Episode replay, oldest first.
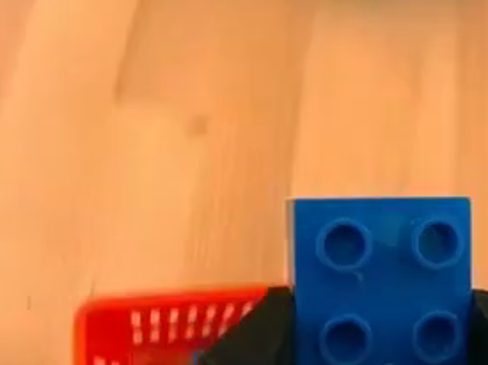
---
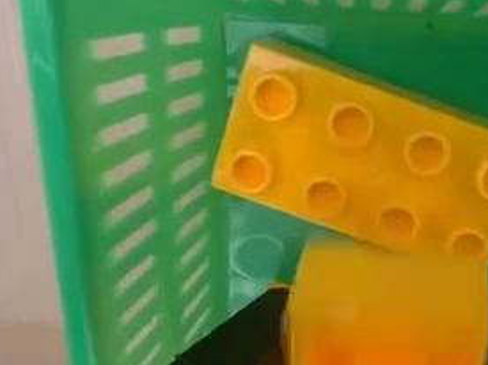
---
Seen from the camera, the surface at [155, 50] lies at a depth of twelve centimetres.
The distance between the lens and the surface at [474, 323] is eight centimetres.
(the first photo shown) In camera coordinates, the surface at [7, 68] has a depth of thirty centimetres.
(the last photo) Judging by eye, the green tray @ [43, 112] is nine centimetres from the camera.
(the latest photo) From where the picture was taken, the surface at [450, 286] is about nine centimetres away.
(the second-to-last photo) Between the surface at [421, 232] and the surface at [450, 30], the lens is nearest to the surface at [421, 232].
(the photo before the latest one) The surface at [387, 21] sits thirty-five centimetres from the camera.
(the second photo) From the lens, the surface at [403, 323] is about eight centimetres away.
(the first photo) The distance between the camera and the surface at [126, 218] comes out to twenty-nine centimetres.
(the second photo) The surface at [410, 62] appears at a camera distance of fourteen centimetres.
